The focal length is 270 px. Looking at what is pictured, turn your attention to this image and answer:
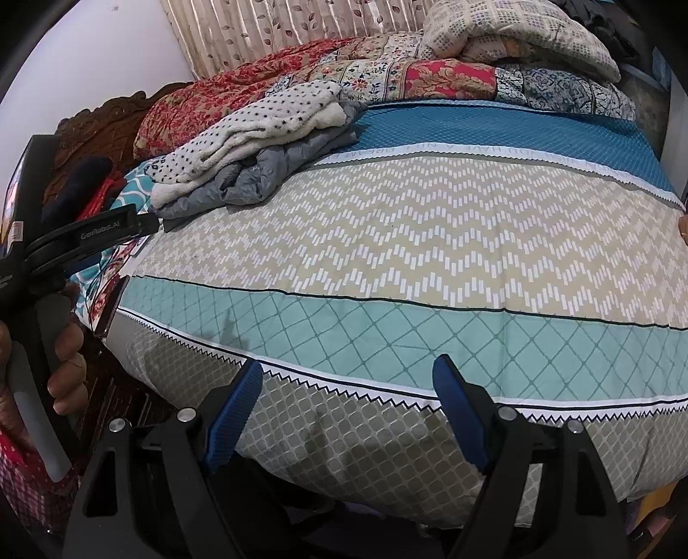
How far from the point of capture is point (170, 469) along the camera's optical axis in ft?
0.160

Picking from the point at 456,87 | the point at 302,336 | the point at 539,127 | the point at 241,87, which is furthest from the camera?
the point at 241,87

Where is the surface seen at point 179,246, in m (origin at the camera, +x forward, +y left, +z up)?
(0.423, 0.315, 0.092)

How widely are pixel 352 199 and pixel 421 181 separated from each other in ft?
0.327

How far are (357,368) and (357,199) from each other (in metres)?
0.239

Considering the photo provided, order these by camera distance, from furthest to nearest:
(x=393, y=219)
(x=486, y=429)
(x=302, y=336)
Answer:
(x=393, y=219) > (x=302, y=336) > (x=486, y=429)

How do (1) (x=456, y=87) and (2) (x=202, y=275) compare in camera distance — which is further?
(1) (x=456, y=87)

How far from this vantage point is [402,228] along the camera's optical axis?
0.292m

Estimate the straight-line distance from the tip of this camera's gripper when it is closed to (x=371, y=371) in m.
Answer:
0.087

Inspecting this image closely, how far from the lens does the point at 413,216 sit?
0.299m

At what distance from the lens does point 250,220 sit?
1.322 feet

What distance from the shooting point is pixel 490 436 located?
0.215ft

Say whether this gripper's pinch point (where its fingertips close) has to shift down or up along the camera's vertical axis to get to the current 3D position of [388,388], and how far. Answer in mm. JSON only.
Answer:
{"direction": "down", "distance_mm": 37}

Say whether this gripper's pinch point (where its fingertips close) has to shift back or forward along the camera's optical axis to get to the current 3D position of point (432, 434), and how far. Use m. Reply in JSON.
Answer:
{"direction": "forward", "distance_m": 0.035}

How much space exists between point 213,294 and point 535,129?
670 mm

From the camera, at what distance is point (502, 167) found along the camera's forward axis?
1.031 ft

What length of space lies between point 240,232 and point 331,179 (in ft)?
0.569

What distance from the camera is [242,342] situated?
0.864 ft

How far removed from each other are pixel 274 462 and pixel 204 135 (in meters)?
0.604

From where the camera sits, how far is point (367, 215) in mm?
327

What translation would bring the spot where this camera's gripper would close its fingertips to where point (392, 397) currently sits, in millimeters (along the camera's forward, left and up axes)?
(62, -34, -43)

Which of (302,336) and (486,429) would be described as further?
(302,336)

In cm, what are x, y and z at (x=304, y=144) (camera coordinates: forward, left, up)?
(43.2, 7.9, 27.9)

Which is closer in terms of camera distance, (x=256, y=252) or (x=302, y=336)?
(x=302, y=336)

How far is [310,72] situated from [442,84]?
1.276 ft

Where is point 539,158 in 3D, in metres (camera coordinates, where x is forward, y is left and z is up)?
(0.306, -0.316, 0.225)

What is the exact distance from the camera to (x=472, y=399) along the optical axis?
0.265 feet
